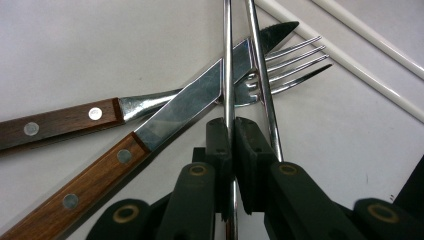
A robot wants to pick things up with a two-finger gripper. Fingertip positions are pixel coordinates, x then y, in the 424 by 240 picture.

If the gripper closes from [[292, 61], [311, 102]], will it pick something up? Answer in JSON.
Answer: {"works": true}

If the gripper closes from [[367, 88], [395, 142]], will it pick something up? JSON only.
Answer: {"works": false, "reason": "misses"}

